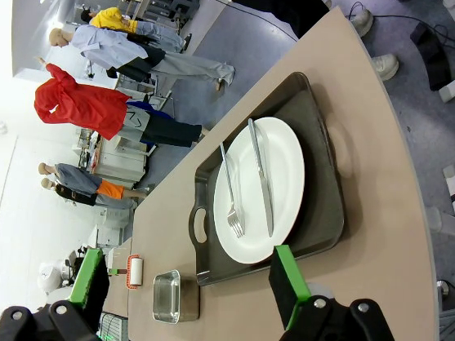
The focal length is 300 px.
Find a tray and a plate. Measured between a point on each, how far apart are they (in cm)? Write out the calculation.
Tray: at (316, 232), depth ~ 38.1 cm
Plate: at (281, 152), depth ~ 46.8 cm
Gap across the image ~ 11.9 cm
Depth gap = 46.8 - 38.1 = 8.7 cm
Total distance = sqrt(gap across the image**2 + depth gap**2) = sqrt(11.9**2 + 8.7**2) = 14.7 cm
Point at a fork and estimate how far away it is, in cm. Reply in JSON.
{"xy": [232, 216], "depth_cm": 54.6}
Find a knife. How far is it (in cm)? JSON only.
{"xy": [267, 197], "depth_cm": 47.5}
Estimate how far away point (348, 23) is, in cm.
38.0
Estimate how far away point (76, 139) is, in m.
5.510
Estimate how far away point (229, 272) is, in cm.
55.7
